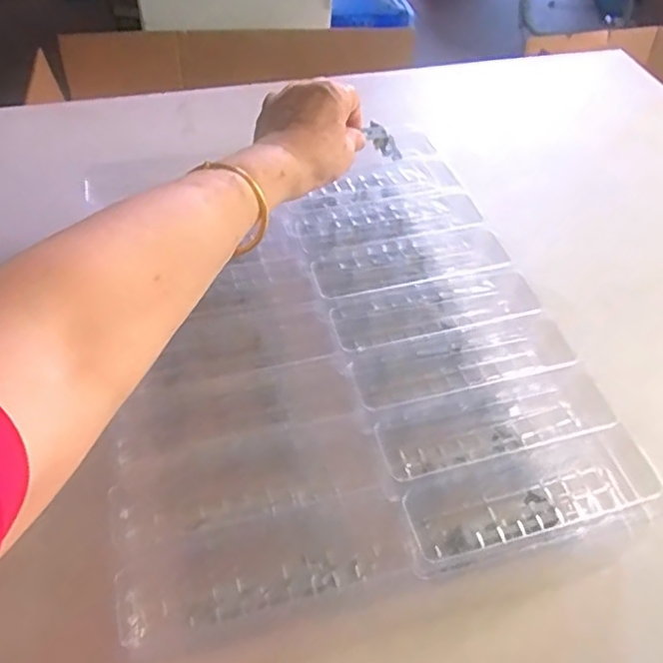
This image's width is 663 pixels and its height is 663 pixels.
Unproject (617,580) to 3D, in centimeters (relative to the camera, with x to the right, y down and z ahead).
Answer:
(20.1, 17.5, 43.0)

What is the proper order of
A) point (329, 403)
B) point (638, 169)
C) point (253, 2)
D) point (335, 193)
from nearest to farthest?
point (329, 403) < point (335, 193) < point (638, 169) < point (253, 2)

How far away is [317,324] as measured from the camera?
0.475 m

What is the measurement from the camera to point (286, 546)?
38.0 centimetres

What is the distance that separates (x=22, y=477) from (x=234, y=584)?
0.539 ft

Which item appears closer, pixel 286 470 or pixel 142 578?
pixel 142 578

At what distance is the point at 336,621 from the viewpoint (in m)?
0.395

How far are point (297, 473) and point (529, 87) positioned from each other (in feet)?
2.264

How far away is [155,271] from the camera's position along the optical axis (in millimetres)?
337

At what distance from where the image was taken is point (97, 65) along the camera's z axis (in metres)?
1.665

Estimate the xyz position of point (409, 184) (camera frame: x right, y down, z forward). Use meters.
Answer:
(0.077, -0.146, 0.606)

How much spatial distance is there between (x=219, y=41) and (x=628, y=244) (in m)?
1.406

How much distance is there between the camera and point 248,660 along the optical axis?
381 mm

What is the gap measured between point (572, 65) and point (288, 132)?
2.030 feet

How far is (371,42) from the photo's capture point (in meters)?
1.753

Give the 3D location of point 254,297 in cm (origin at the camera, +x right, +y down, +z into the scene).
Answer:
(-6.6, -2.9, 52.3)

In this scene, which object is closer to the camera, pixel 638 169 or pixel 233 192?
pixel 233 192

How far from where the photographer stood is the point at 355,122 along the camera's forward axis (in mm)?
547

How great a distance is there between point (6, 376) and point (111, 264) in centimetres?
7.6

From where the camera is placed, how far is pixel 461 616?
1.336ft

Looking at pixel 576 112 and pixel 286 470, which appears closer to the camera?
pixel 286 470

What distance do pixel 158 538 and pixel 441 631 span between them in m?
0.194

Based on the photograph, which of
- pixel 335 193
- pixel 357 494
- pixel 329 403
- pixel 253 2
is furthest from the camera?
pixel 253 2
